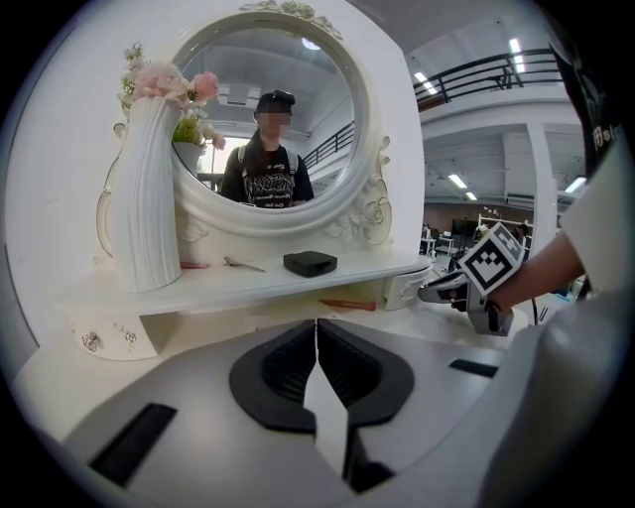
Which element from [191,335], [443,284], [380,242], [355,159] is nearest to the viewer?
[191,335]

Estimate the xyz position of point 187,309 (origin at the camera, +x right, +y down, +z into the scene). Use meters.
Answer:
(-0.135, 0.061, 0.122)

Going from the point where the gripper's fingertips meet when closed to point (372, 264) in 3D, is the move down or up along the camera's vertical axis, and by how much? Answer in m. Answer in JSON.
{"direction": "up", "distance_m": 0.028}

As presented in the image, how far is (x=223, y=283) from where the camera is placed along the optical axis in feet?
0.563

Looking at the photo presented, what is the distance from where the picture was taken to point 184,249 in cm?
20.2

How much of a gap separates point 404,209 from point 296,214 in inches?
15.66

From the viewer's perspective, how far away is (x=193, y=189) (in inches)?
7.13

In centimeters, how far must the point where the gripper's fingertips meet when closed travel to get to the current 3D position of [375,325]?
16.9

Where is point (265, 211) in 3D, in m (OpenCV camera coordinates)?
(-0.086, -0.067, 0.241)

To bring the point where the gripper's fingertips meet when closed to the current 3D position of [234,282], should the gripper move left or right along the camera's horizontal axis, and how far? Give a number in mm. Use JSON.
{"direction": "left", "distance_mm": 113}

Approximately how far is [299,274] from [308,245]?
11.1cm

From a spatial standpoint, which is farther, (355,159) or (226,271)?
(355,159)

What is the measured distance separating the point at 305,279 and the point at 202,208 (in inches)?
7.48

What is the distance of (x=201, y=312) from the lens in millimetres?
222

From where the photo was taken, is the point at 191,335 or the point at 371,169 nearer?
the point at 191,335

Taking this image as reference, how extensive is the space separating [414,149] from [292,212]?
58.0 cm

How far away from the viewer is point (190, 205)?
184 mm

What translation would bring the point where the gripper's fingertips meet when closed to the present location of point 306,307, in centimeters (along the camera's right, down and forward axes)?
(-2.8, 5.5, 16.8)

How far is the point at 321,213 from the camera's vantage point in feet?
0.947

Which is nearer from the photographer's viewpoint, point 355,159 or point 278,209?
point 278,209

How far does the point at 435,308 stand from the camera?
0.264 m

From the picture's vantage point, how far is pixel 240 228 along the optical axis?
22.9cm

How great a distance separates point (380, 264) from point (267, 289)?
0.685ft

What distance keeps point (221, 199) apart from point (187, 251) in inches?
4.18

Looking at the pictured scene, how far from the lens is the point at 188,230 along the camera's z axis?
199 mm

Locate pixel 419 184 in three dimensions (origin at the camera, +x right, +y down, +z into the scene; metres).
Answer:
(0.418, -0.273, 0.507)

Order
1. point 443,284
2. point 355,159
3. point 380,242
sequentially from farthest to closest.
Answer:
point 380,242, point 355,159, point 443,284
